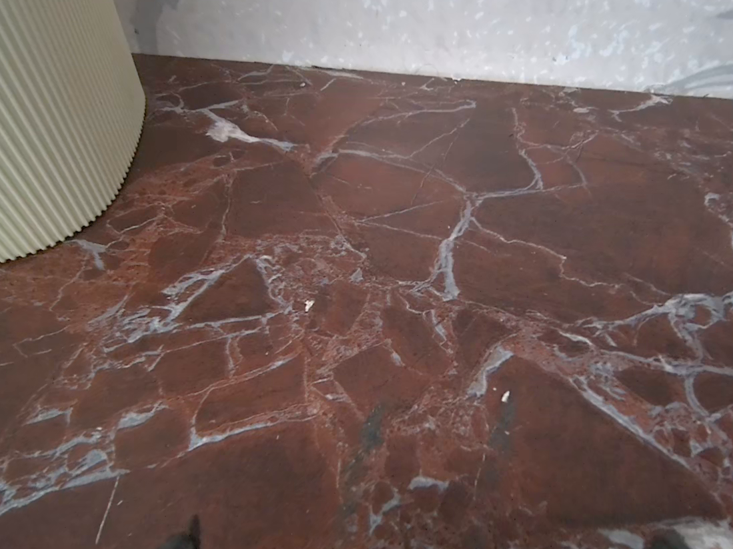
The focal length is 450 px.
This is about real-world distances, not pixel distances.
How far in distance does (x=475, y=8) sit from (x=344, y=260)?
0.264 metres

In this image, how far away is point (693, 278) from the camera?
22.4cm

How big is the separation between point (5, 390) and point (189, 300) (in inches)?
3.05

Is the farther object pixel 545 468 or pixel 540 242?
pixel 540 242

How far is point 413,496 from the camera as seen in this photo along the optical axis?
0.163 m

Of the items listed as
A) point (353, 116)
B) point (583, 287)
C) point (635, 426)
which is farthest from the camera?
point (353, 116)

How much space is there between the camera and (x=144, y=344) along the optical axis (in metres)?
0.216

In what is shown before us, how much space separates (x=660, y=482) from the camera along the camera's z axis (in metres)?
0.159

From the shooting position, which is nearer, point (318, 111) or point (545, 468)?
point (545, 468)

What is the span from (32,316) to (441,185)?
222 mm

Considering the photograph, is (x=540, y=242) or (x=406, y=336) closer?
(x=406, y=336)

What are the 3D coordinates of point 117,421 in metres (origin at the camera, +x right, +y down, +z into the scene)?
(-0.099, 0.056, 0.192)

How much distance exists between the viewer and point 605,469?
16.3 cm

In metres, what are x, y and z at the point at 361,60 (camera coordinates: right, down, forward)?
(-0.002, -0.181, 0.424)

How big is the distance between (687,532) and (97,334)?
25.7cm

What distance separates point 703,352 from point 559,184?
128mm

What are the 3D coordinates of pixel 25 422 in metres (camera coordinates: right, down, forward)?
(-0.135, 0.056, 0.194)

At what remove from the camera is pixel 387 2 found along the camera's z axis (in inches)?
15.40

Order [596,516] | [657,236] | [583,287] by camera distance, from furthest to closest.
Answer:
[657,236], [583,287], [596,516]

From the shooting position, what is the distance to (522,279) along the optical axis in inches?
9.06

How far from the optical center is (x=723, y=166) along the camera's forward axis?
287 millimetres

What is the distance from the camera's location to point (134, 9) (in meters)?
0.435

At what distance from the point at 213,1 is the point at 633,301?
1.332 feet
